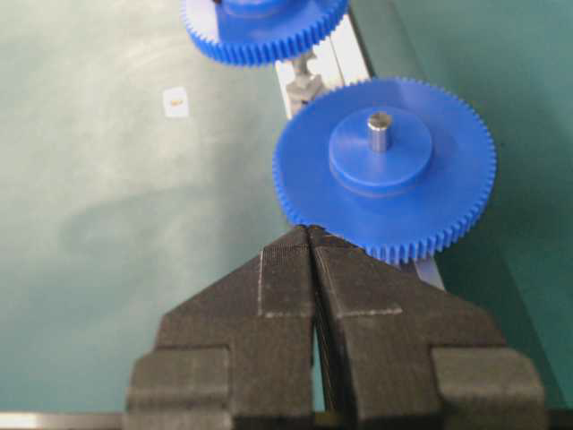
Question: Locate the wider blue gear and estimate the distance from the camera (inches).
Answer: x=385, y=170, 11.8 in

Question: Locate any shaft with one point.
Answer: x=308, y=65

Question: How far does the camera sit from the spot at x=354, y=236?
Answer: Looks like 11.7 in.

